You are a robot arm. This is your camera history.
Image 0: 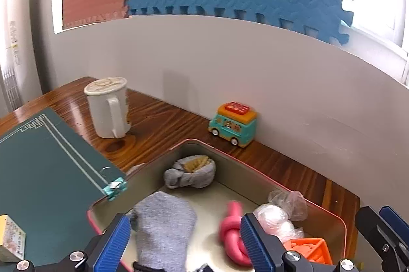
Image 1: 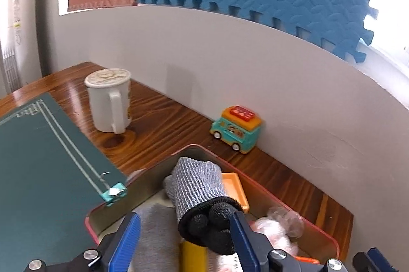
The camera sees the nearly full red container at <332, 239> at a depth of 17.3 cm.
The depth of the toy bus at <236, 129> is 33.5 cm.
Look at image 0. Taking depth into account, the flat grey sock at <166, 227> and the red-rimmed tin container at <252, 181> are 12.9 cm apart.
